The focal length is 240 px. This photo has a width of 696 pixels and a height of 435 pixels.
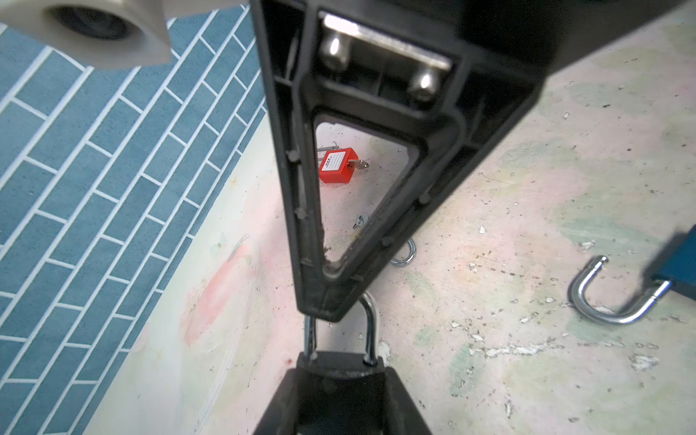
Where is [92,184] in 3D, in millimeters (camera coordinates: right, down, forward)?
(-426, -88, 423)

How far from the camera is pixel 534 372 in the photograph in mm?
152

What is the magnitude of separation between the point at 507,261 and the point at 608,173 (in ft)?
0.288

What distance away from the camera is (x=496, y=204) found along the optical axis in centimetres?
20.6

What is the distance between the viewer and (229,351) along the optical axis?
12.50 inches

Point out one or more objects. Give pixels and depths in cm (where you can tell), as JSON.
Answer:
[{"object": "black padlock", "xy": [341, 363], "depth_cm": 8.8}, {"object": "red padlock", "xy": [337, 166], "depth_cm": 31.6}, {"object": "silver shackle", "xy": [371, 327]}]

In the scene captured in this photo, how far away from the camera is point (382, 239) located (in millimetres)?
71

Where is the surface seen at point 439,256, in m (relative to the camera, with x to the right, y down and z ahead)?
(0.089, 0.016, 0.215)

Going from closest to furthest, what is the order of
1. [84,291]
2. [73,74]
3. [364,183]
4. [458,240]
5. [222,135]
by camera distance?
[458,240], [364,183], [73,74], [84,291], [222,135]

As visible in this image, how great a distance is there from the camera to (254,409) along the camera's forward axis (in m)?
0.258

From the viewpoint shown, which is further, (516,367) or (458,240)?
(458,240)

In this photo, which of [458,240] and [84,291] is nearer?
[458,240]

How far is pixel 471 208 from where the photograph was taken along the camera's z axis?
0.216 m

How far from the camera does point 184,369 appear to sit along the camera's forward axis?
357 millimetres

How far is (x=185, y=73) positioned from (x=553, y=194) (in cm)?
62.2

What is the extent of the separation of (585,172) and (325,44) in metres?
0.227

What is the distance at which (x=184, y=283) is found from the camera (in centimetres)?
46.4

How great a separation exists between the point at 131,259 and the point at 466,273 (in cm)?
58.6
